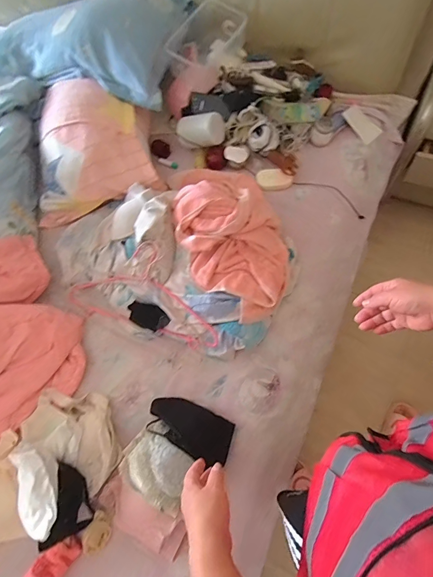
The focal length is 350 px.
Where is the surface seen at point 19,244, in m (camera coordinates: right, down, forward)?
(-0.512, -0.114, 0.931)

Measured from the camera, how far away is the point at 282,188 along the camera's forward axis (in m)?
1.03

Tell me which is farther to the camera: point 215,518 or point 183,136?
point 183,136

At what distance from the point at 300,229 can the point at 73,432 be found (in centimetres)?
75.6

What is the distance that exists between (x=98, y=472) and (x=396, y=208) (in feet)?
4.50

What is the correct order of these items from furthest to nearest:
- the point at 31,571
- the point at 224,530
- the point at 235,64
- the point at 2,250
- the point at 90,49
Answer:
the point at 235,64 > the point at 90,49 > the point at 2,250 > the point at 31,571 > the point at 224,530

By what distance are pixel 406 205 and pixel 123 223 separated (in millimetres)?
1110

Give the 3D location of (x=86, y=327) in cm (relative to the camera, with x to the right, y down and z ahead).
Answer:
(-34.4, 10.3, 93.7)

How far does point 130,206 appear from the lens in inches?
36.67

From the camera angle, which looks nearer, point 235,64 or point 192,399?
point 192,399

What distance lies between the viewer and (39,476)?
0.70 meters

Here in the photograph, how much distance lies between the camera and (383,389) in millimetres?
1220

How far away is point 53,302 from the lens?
0.99 m

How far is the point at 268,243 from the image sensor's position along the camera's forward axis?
85.9cm

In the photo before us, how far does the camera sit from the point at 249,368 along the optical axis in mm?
868

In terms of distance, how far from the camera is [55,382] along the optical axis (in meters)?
0.86

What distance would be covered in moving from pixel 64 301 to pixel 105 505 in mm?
522

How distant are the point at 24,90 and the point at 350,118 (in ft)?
3.14

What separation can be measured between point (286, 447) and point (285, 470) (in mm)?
58

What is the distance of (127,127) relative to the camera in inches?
38.25

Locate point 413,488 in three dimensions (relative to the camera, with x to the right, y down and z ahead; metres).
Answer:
(0.169, 0.172, 0.297)

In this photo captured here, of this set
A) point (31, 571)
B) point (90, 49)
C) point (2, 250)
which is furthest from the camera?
point (90, 49)

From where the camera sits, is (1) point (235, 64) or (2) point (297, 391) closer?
(2) point (297, 391)
